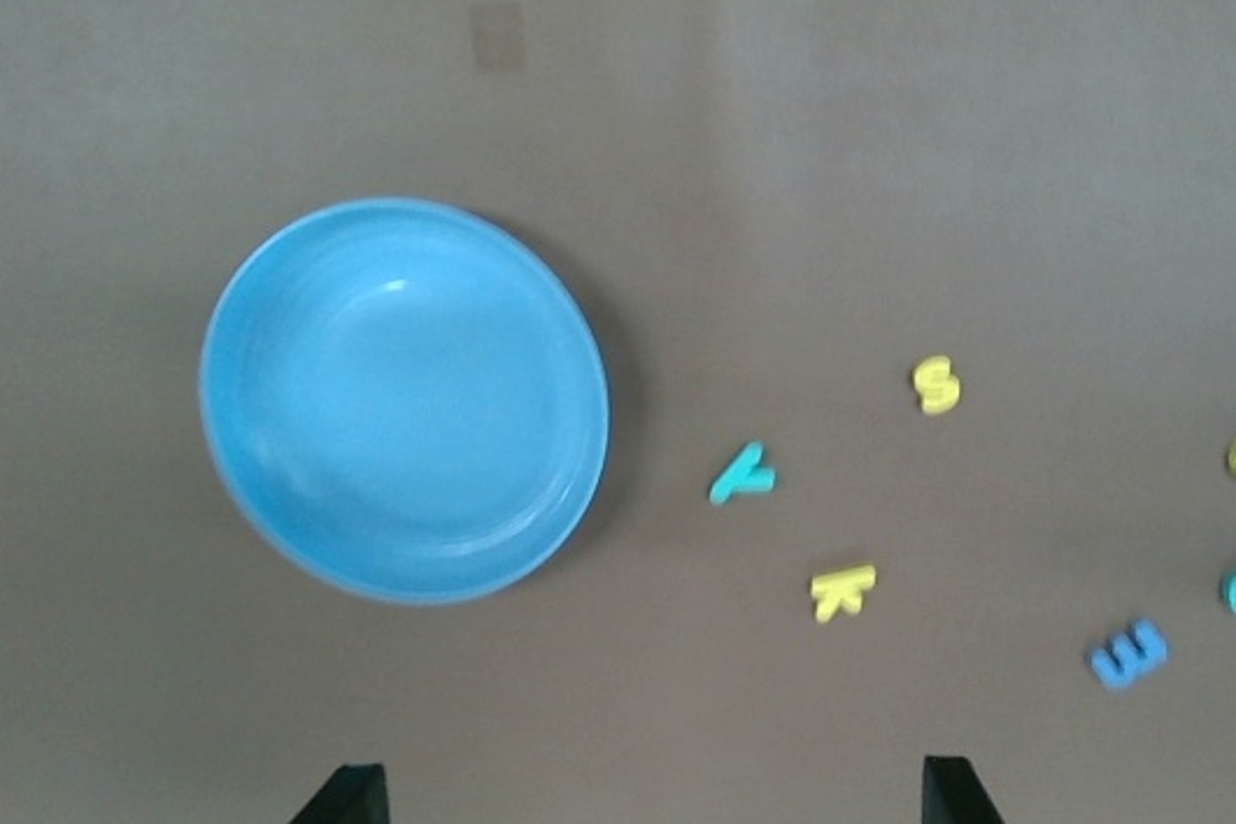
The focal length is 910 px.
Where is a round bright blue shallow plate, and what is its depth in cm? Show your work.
Location: (401, 385)
Edges: (201, 400), (606, 400)
Size in the image = 606 − 201 = 405 px
Actual size ≈ 19.6 cm
Depth = focal length × actual size / size in the image = 910 × 19.6 / 405 = 44.0 cm
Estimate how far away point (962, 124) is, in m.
0.42
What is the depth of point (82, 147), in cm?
42.9
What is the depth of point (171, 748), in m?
0.51
